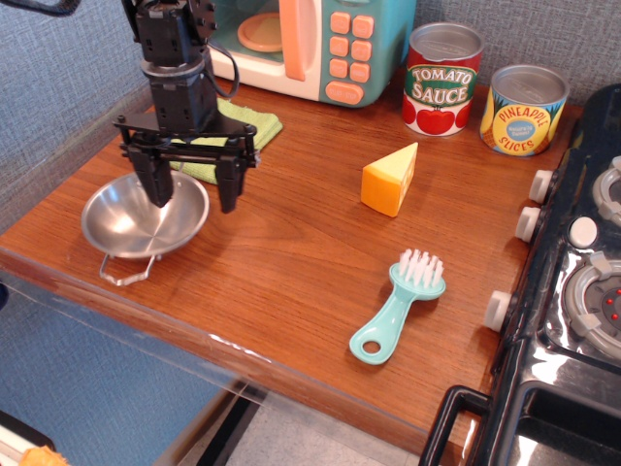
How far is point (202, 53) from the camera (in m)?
0.39
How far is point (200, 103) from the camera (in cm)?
39.6
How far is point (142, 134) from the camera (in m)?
0.42
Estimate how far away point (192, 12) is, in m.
0.35
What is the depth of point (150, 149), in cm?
41.9
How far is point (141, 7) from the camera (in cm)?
36.0
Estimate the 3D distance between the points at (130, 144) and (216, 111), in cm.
6.5
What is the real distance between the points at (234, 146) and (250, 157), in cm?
1.4
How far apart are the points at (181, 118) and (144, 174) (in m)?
0.06
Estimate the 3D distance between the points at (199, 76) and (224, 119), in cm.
3.5
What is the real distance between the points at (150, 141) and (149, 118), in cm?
1.8
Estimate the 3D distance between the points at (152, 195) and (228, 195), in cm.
6.0
